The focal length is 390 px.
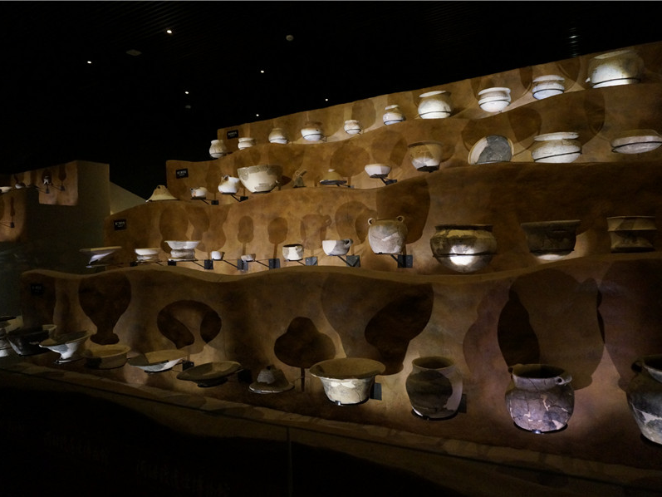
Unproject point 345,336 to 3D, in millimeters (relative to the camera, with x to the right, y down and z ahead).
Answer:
(92, 531, 2377)

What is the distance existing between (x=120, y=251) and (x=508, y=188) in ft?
13.1

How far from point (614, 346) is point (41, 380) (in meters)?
2.87

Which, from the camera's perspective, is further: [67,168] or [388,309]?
[67,168]

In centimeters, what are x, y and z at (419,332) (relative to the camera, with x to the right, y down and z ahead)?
(50, 48, 221)

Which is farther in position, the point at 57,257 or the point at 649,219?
the point at 57,257

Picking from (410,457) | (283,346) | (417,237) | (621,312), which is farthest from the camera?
(417,237)

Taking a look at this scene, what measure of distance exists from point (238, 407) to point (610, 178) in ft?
9.19

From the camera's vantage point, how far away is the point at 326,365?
6.84ft

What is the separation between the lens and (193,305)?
2869mm

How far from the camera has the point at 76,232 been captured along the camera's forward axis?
4758mm

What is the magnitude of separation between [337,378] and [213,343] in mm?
1304

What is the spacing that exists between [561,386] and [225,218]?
3.61 meters

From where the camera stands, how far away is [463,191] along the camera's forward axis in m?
2.78

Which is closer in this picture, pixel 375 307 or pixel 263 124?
pixel 375 307

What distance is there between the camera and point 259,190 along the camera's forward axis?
3.93 m

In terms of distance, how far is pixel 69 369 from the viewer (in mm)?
3349

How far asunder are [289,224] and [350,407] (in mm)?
1936

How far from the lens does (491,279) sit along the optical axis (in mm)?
2044

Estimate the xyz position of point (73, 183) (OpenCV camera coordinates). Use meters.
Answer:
(-3.78, -0.96, 5.76)

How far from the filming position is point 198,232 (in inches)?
178

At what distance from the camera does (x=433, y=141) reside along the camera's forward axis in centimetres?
318

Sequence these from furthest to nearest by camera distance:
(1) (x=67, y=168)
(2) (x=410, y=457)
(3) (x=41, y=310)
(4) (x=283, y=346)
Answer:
1. (1) (x=67, y=168)
2. (3) (x=41, y=310)
3. (4) (x=283, y=346)
4. (2) (x=410, y=457)
